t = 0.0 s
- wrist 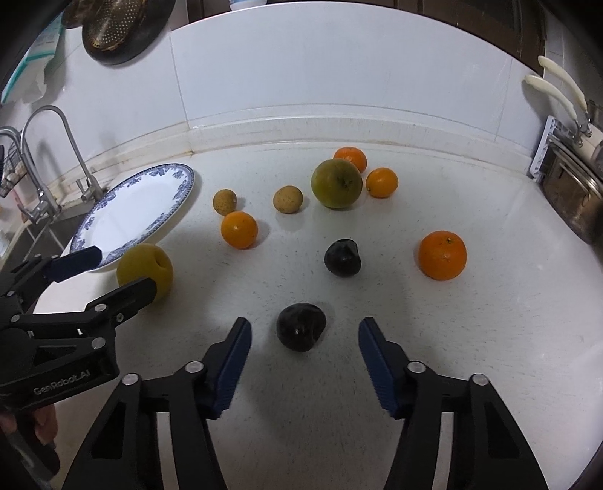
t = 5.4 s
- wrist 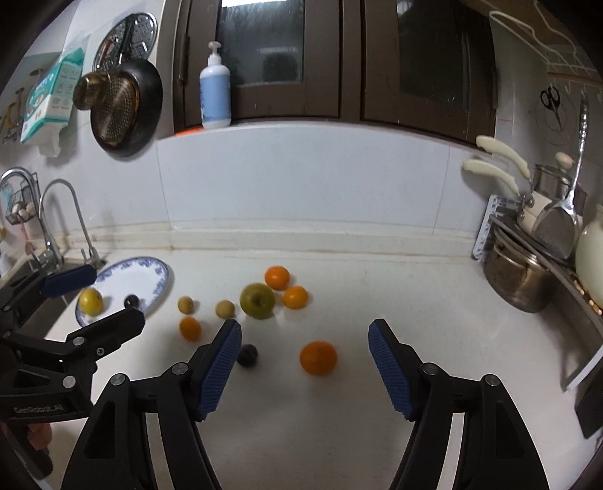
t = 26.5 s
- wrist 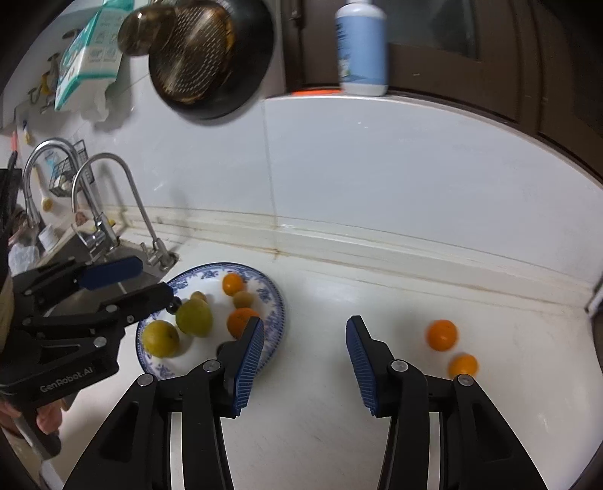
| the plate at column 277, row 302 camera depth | 12in |
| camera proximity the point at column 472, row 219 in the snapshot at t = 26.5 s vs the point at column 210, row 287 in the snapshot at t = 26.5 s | the point at column 472, row 219 in the snapshot at t = 26.5 s |
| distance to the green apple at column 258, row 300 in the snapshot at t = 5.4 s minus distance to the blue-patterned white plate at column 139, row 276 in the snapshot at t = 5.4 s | -3in |
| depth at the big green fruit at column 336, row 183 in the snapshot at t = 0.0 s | 8in |
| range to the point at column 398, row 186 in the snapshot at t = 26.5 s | 11in |
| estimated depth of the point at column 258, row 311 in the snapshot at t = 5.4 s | 12in |
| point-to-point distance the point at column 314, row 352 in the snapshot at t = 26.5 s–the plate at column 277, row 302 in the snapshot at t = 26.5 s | 3in |
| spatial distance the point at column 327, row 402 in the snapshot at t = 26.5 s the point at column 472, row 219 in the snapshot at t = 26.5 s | 12in |
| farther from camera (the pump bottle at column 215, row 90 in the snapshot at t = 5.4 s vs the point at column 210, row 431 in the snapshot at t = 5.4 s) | the pump bottle at column 215, row 90 in the snapshot at t = 5.4 s |
